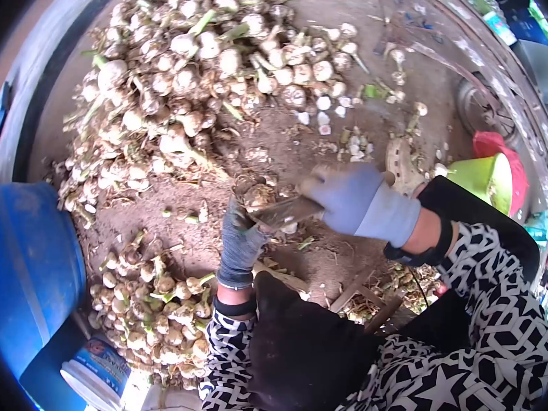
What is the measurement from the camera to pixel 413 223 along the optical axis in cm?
20.5

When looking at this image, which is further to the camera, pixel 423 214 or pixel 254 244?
pixel 254 244

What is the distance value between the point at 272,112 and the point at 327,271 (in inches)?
19.10

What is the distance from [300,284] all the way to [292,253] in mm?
90

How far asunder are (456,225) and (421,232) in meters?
0.057

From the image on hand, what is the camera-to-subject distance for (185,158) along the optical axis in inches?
18.15

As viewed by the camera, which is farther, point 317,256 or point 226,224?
point 317,256

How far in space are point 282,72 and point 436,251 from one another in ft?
1.591

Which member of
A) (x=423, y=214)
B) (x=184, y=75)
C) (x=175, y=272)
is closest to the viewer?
(x=423, y=214)

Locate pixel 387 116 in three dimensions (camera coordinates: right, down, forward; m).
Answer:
(0.362, -0.285, 0.564)

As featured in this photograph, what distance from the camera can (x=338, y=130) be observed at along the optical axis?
0.551 meters

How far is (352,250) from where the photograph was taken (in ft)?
1.960

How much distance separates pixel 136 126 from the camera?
1.108 feet

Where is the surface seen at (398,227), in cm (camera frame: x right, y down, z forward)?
(14.2, 2.6, 21.1)

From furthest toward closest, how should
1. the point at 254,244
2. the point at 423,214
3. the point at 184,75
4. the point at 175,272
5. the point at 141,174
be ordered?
the point at 175,272 > the point at 141,174 > the point at 184,75 > the point at 254,244 > the point at 423,214

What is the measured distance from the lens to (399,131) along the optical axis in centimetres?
57.5

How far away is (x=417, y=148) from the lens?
592 millimetres

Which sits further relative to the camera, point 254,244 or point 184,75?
point 184,75

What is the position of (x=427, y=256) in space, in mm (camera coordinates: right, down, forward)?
(188, 65, 206)

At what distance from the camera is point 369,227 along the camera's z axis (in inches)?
8.93

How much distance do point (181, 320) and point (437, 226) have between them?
0.590 meters

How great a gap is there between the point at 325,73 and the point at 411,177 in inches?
14.50

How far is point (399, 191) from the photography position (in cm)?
51.8
